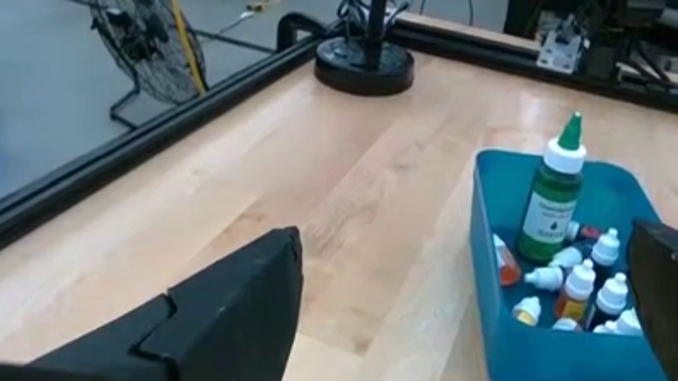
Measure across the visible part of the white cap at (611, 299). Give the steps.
Real size ≈ 2.5 cm
Endpoints: (608, 314), (618, 274)
Size in pixels = √((618 − 608)² + (314 − 274)²) = 41 px
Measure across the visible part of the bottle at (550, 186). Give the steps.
Real size ≈ 3.0 cm
Endpoints: (534, 182), (578, 194)
Size in pixels = √((578 − 534)² + (194 − 182)²) = 46 px
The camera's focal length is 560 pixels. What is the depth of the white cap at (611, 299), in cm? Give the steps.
Depth = focal length × real size / size in pixels = 560 × 2.5 / 41 = 34.1 cm
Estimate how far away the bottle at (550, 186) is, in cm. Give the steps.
Depth = focal length × real size / size in pixels = 560 × 3.0 / 46 = 36.5 cm
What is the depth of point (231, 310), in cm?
7.2
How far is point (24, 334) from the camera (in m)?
0.32
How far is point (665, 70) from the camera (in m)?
0.85
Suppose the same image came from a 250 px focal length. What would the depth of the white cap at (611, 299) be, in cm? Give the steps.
Depth = focal length × real size / size in pixels = 250 × 2.5 / 41 = 15.2 cm
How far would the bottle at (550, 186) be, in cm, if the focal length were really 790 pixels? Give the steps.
Depth = focal length × real size / size in pixels = 790 × 3.0 / 46 = 51.5 cm
